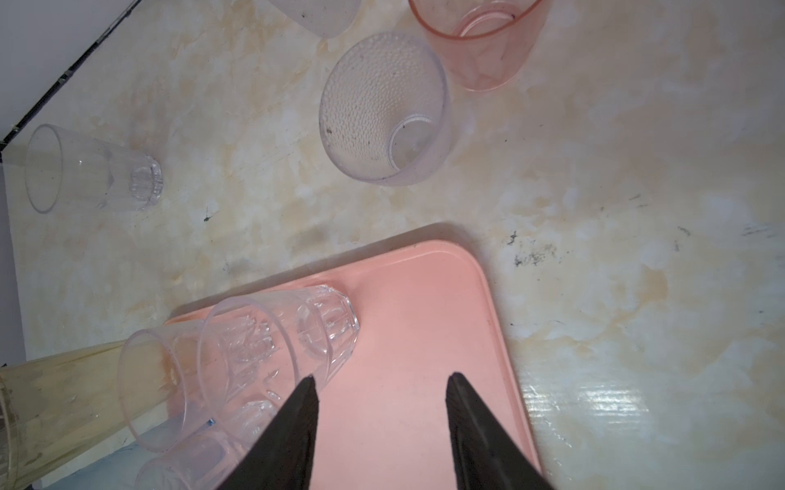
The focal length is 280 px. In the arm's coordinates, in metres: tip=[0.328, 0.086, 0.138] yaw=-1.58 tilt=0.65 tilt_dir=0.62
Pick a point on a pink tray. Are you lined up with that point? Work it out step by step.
Pink tray: at (418, 293)
Where the gripper would land if lowered vertically: (445, 311)
Gap right in the image: about -0.021 m
Gap up in the image: about 0.012 m
Image right, in the arm's axes = (cos(yaw), sin(yaw)) = (cos(-1.58), sin(-1.58)) = (-0.009, -1.000)
Image up, in the arm's axes = (-sin(yaw), cos(yaw)) = (1.000, -0.009)
Move = gap right * image right + gap up * image up = -0.021 * (-0.009, -1.000) + 0.012 * (1.000, -0.009) = (0.012, 0.021) m
Target = tip + move = (0.328, 0.086) + (0.012, 0.021) = (0.340, 0.107) m
Distance to move = sqrt(0.012^2 + 0.021^2) = 0.024 m
Lined up (within 0.02 m)? 0.024 >= 0.02, so no
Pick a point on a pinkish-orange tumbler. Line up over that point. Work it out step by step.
Pinkish-orange tumbler: at (462, 23)
Where the gripper would land if lowered vertically: (445, 311)
Gap right in the image: about 0.017 m
Gap up in the image: about 0.199 m
Image right, in the arm's axes = (cos(yaw), sin(yaw)) = (cos(-1.58), sin(-1.58)) = (-0.009, -1.000)
Image up, in the arm's axes = (-sin(yaw), cos(yaw)) = (1.000, -0.009)
Move = gap right * image right + gap up * image up = 0.017 * (-0.009, -1.000) + 0.199 * (1.000, -0.009) = (0.199, -0.019) m
Target = tip + move = (0.328, 0.086) + (0.199, -0.019) = (0.527, 0.067) m
Distance to move = sqrt(0.199^2 + (-0.019)^2) = 0.200 m
Lined up already (within 0.02 m)? 0.200 >= 0.02, so no
